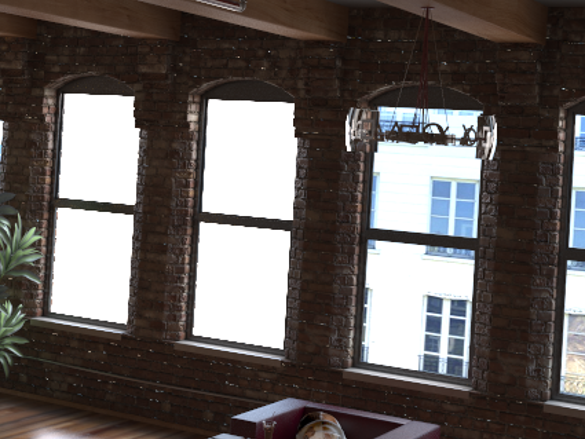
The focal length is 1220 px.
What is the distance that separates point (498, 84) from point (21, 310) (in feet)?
15.2

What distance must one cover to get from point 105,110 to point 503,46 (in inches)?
142

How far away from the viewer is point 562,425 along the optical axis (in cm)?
863

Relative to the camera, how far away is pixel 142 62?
9750mm

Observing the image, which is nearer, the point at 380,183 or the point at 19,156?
the point at 380,183

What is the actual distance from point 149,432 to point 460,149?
437cm

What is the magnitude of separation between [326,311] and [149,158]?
1963 millimetres

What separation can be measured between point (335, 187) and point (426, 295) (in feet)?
3.37

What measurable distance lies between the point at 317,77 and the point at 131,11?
150 centimetres

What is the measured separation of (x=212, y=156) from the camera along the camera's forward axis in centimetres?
997

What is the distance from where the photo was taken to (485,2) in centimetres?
727

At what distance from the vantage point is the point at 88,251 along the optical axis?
10.5 m

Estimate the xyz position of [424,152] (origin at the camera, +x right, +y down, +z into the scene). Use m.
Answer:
(0.67, -0.35, 6.38)

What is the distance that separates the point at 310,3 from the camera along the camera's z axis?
336 inches

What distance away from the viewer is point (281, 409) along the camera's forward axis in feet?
26.8

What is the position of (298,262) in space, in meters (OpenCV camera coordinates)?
(0.03, 0.32, 9.48)

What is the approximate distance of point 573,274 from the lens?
874 centimetres

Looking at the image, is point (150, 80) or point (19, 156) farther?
point (19, 156)

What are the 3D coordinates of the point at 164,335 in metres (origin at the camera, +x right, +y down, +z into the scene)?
(-1.04, 0.94, 9.98)

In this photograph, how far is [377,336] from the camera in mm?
9369
